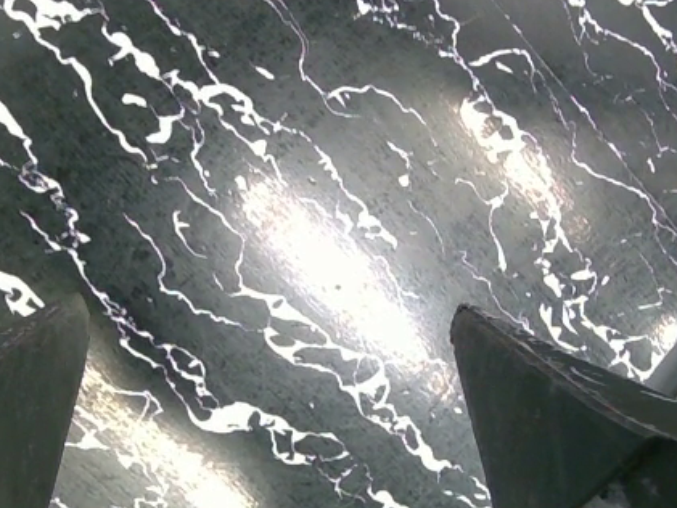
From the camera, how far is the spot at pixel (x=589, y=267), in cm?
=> 38.8 centimeters.
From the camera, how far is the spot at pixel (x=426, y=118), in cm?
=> 35.5 centimeters.
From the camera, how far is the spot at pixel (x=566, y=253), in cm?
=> 38.4 centimeters.
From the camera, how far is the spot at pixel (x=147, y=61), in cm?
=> 30.8 centimeters.
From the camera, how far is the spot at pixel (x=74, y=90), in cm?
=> 29.7 centimeters.
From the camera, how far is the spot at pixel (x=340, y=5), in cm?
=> 33.8 centimeters.
